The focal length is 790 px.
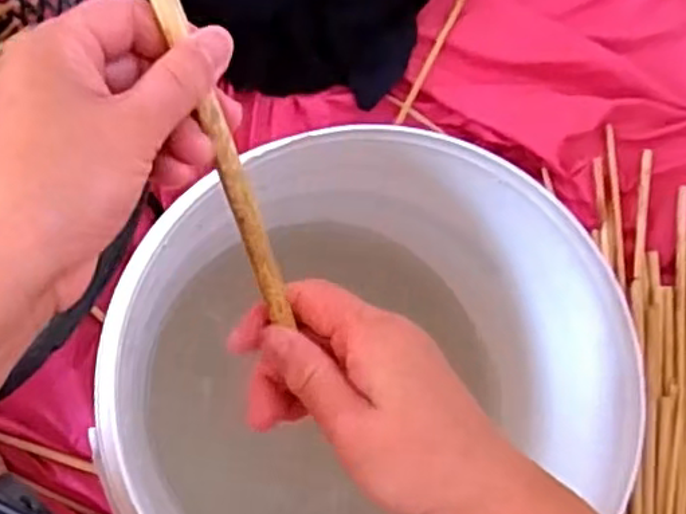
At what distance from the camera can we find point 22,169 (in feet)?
0.784

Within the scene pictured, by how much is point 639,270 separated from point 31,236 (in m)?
0.654

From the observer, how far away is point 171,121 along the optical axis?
0.911 ft

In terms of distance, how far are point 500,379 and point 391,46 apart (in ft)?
1.131

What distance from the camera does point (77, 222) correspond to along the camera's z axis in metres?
0.247

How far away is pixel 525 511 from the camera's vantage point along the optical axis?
0.944ft

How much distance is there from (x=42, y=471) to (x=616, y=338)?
49.0cm

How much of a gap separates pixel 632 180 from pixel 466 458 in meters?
0.568

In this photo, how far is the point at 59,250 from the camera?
245 mm

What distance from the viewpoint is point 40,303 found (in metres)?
0.252

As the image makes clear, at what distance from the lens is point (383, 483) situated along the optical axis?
294 millimetres

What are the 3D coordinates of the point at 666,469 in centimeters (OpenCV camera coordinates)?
(27.9, 19.2, 72.5)

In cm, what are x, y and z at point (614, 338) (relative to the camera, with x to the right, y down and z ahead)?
(14.6, 4.8, 45.8)

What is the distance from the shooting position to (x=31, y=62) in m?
0.262

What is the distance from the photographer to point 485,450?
0.297 metres

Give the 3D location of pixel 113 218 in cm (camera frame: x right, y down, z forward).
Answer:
(-7.9, -1.2, 26.0)
